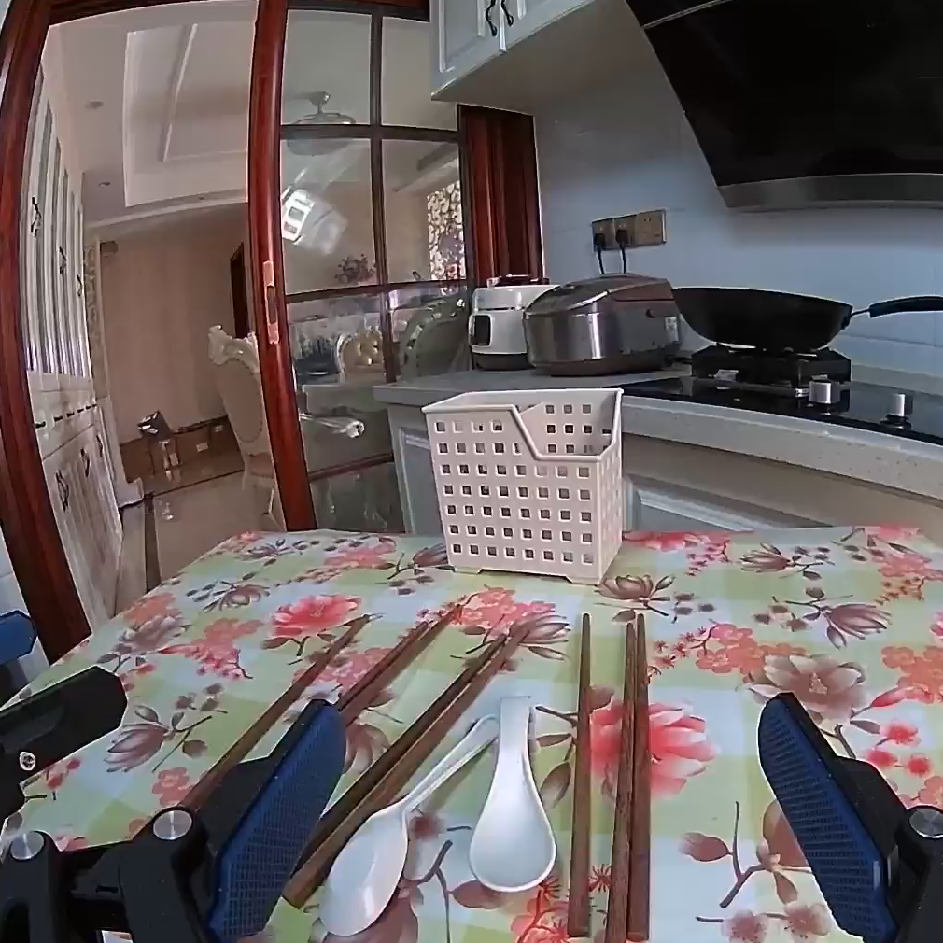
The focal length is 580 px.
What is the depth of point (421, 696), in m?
0.339
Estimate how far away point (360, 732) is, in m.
0.305
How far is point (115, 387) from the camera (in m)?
4.134
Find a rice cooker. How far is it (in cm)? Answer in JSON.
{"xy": [496, 327], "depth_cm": 135.4}
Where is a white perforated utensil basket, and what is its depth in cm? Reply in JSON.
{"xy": [527, 471], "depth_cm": 43.8}
